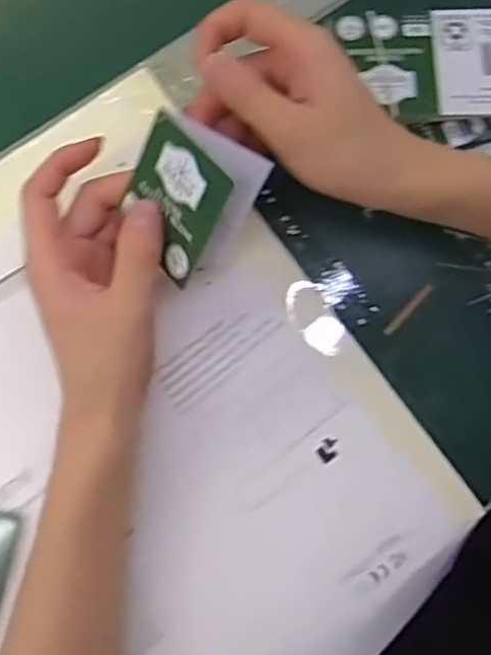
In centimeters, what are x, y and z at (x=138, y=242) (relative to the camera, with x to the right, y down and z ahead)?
(-5.3, -4.3, 33.6)

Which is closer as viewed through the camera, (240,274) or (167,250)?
(167,250)

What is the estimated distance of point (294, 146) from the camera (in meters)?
0.331

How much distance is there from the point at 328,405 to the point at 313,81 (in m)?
0.187

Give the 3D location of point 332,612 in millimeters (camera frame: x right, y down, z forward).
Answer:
(48, 149, 406)

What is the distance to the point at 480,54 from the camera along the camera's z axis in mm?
391

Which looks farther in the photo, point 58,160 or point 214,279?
point 214,279

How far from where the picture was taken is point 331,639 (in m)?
0.407

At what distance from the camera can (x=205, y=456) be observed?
408 mm

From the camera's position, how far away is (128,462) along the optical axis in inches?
14.71

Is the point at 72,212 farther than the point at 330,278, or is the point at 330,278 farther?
the point at 330,278

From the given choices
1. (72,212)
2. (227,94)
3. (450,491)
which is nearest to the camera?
(227,94)

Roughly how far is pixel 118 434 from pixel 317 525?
4.94 inches

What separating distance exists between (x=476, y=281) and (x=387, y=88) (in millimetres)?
126

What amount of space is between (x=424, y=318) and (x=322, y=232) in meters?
0.079

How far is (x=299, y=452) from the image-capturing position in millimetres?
409

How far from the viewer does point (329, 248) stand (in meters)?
0.412

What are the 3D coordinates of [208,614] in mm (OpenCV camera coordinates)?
(-19, 148, 404)

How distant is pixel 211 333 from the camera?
414mm

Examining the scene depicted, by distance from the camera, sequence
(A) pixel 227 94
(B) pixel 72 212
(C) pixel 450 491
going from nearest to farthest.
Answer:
(A) pixel 227 94 → (B) pixel 72 212 → (C) pixel 450 491

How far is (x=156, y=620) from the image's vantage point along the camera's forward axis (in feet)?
1.315

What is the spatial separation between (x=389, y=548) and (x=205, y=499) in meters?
0.105

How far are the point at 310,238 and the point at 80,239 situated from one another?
0.137m
